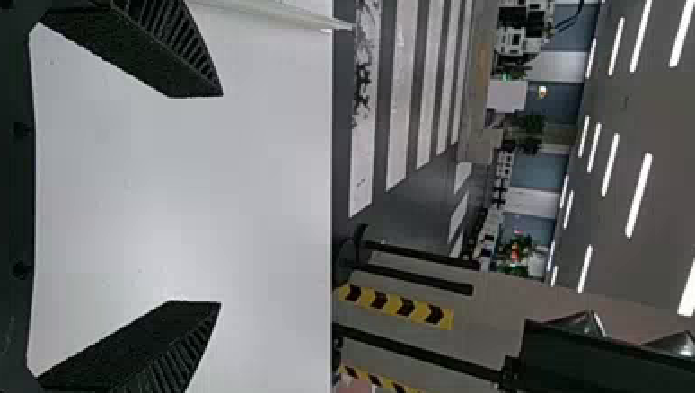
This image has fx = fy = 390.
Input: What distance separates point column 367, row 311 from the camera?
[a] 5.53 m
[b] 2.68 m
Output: b
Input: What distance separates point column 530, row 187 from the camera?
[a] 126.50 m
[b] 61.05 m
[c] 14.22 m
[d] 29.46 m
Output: c
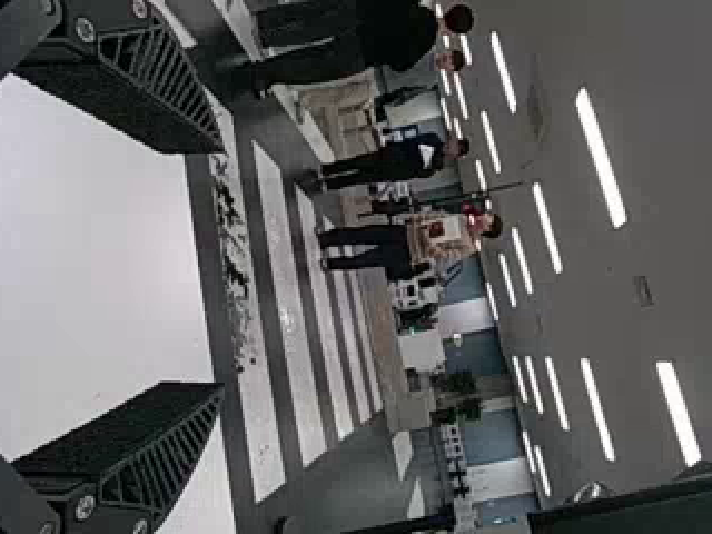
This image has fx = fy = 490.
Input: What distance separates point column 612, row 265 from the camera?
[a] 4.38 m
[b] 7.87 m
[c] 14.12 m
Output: a
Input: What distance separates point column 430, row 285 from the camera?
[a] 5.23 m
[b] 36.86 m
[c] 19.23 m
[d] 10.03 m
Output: d
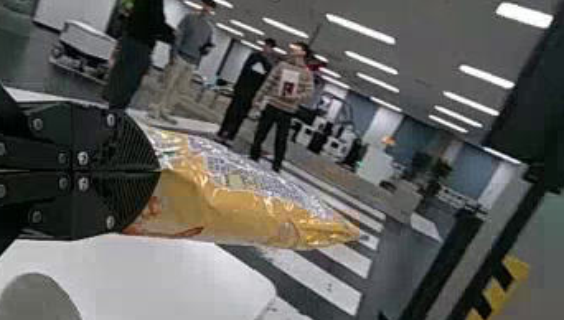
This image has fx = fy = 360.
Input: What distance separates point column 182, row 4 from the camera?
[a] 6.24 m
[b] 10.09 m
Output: b
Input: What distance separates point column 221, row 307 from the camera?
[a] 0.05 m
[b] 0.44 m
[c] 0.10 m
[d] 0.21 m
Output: b
